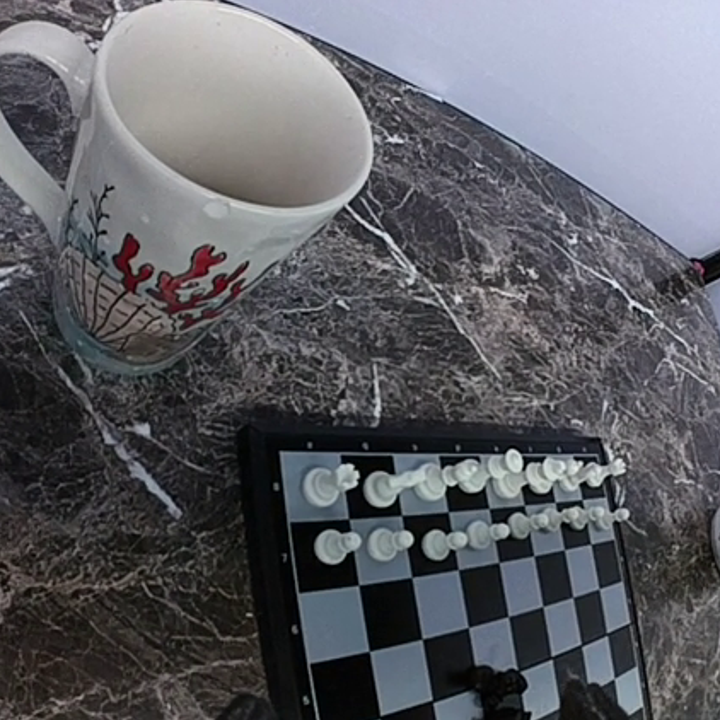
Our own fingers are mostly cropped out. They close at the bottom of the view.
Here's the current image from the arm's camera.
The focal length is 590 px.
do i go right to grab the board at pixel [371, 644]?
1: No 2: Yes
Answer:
1: No
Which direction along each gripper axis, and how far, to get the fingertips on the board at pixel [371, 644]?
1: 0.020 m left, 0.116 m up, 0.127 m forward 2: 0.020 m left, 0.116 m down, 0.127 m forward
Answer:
2: 0.020 m left, 0.116 m down, 0.127 m forward
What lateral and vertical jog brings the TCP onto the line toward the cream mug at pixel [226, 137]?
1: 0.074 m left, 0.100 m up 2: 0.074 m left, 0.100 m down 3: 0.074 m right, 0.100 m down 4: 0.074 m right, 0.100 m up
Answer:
1: 0.074 m left, 0.100 m up
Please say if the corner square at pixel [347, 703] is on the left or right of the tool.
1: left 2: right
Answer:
1: left
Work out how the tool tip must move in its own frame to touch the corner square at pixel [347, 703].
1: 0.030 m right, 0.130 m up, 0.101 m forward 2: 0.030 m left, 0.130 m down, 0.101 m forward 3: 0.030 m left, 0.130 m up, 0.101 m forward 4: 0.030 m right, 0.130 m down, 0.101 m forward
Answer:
2: 0.030 m left, 0.130 m down, 0.101 m forward
